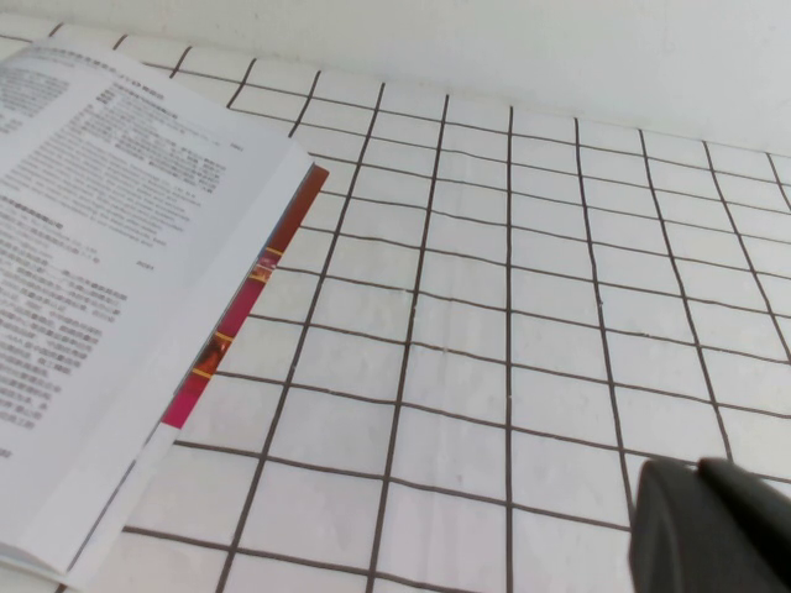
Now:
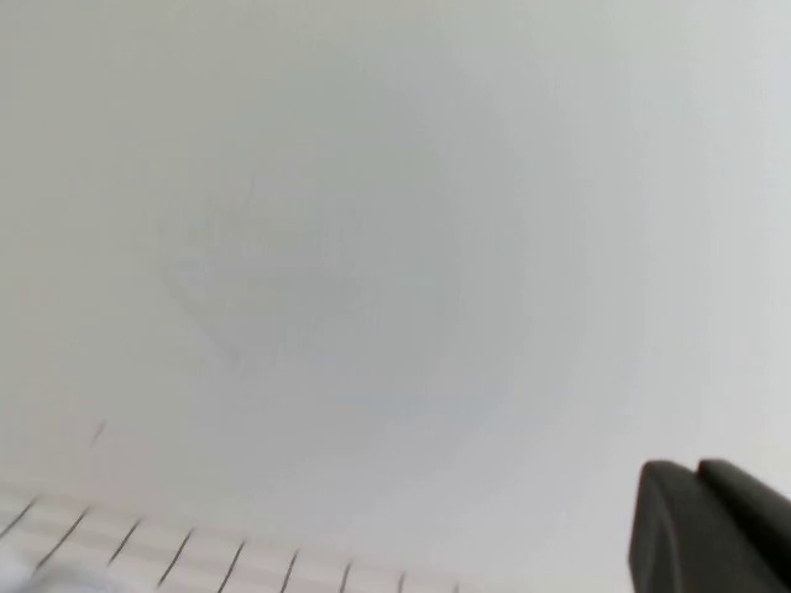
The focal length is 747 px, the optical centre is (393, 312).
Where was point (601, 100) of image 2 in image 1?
out of view
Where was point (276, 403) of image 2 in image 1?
out of view
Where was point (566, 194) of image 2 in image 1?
out of view
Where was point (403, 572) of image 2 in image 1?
[454, 75]
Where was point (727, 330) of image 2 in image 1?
out of view
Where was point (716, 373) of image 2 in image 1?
out of view
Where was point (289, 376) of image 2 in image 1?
out of view
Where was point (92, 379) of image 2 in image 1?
out of view
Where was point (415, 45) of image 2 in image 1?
out of view
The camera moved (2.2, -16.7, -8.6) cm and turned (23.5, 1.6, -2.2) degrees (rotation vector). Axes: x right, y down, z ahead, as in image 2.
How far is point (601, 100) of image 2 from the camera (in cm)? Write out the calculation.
Match in image 1: out of view, so can't triangulate
Estimated depth ≈ 50.8 cm
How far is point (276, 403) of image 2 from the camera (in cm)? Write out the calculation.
Match in image 1: out of view, so can't triangulate
Estimated depth ≈ 61.8 cm
